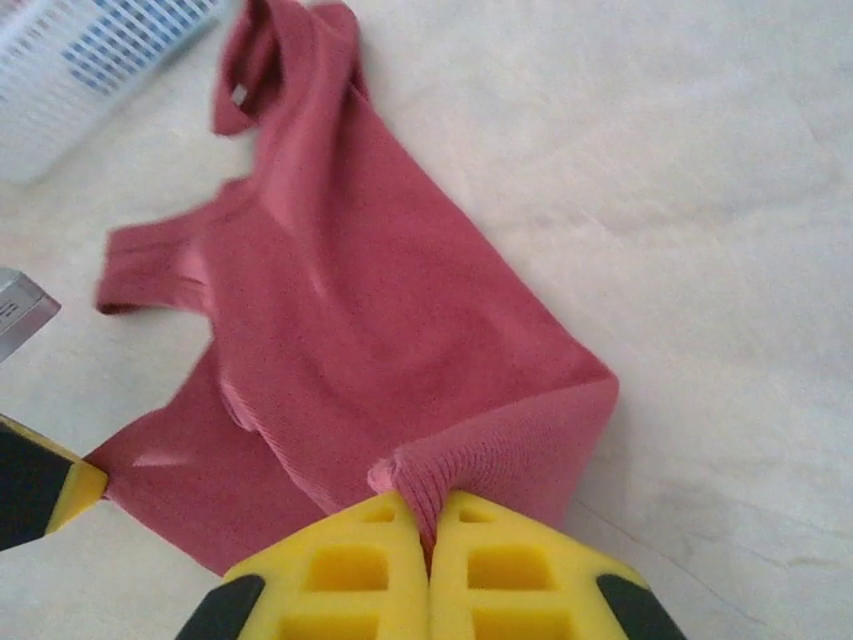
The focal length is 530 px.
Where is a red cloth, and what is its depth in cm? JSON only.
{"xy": [380, 359], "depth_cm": 26.1}
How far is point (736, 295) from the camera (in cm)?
21.4
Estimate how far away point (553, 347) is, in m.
0.23
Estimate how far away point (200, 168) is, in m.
0.40
